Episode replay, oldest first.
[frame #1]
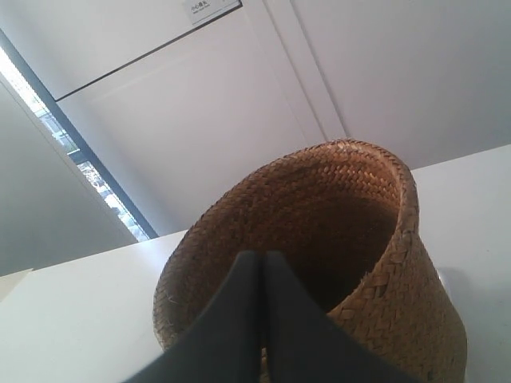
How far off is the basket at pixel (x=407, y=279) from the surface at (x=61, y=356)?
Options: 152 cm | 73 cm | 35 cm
73 cm

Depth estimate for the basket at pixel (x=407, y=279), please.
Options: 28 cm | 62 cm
28 cm

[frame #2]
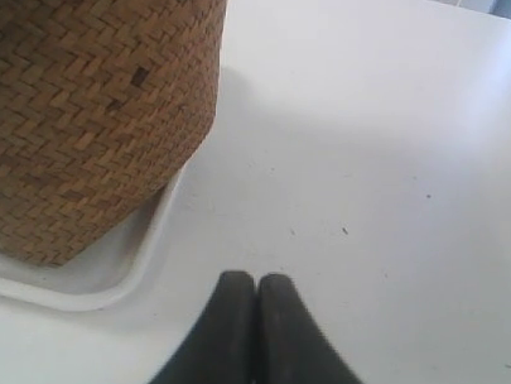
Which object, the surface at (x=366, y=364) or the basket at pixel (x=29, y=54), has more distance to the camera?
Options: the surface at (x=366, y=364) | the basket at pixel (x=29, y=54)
the surface at (x=366, y=364)

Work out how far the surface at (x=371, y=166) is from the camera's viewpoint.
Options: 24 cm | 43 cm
43 cm

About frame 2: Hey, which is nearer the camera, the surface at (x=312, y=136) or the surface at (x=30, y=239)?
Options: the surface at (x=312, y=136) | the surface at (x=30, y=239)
the surface at (x=30, y=239)

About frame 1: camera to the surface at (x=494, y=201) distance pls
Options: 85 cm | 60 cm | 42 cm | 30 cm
60 cm

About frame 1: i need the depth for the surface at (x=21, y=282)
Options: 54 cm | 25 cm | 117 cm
117 cm

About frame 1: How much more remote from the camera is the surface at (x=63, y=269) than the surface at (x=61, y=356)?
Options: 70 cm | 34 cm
34 cm

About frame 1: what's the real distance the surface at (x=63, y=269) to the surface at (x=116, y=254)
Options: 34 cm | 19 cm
19 cm

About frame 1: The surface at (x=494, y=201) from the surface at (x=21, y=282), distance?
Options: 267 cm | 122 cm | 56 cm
122 cm

